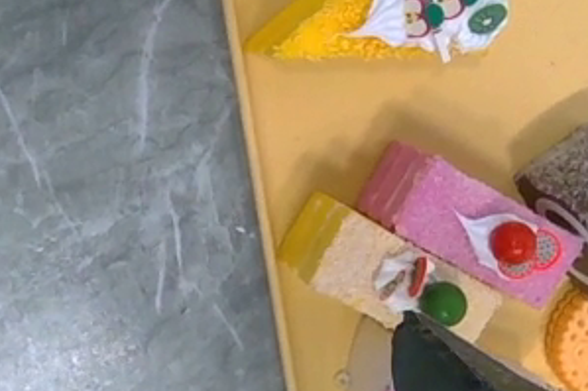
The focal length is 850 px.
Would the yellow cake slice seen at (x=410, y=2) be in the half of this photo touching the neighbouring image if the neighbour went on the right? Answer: Yes.
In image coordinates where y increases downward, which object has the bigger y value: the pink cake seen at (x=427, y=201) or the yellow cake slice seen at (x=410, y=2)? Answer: The pink cake.
